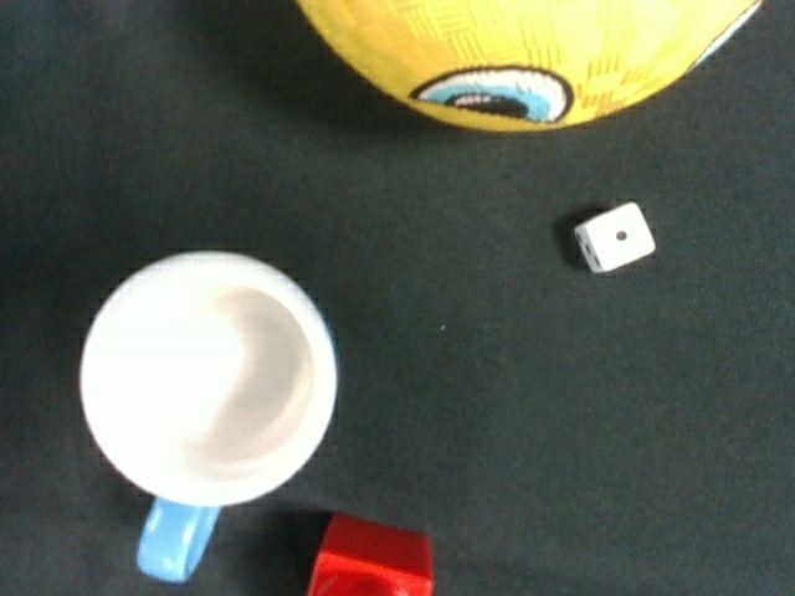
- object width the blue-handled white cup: 6.1 cm
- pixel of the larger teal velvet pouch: not in view
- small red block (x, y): <373, 561>
